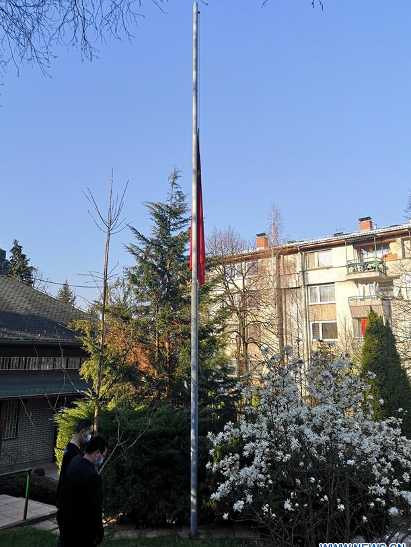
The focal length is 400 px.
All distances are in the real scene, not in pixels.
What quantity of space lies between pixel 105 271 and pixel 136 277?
7.63m

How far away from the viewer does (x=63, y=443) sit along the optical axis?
32.8 ft

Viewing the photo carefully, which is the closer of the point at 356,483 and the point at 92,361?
the point at 356,483

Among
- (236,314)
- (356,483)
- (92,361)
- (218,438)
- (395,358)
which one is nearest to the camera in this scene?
(356,483)

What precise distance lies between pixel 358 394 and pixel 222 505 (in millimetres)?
3474

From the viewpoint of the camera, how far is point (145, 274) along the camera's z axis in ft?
51.9

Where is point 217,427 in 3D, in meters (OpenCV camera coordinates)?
(0.27, 3.46, 9.19)

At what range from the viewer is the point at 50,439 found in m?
17.9

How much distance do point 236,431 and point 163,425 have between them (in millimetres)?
2691

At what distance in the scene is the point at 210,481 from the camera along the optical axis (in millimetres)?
7816

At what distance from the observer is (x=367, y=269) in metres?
27.0

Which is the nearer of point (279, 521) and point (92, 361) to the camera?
point (279, 521)

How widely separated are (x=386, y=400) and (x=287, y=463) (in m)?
5.50

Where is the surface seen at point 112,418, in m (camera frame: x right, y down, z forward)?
(-2.02, 3.15, 8.83)

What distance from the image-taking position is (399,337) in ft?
58.0

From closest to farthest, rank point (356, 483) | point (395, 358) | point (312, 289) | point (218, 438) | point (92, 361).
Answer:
1. point (356, 483)
2. point (218, 438)
3. point (395, 358)
4. point (92, 361)
5. point (312, 289)

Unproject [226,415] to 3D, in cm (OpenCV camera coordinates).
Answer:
(52, 356, 1022)

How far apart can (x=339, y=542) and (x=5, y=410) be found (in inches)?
561

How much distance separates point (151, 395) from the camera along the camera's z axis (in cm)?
1361

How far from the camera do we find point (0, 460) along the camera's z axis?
52.1 ft

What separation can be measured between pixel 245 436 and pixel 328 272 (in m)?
24.7

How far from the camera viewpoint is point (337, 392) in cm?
652

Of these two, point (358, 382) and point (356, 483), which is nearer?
point (356, 483)
